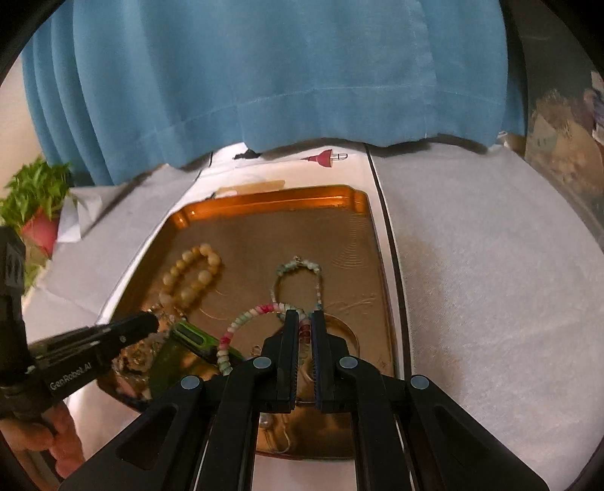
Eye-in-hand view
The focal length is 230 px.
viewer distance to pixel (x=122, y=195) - 18.6 inches
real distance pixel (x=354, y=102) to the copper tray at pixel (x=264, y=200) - 7.8 inches
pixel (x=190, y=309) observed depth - 7.4 inches
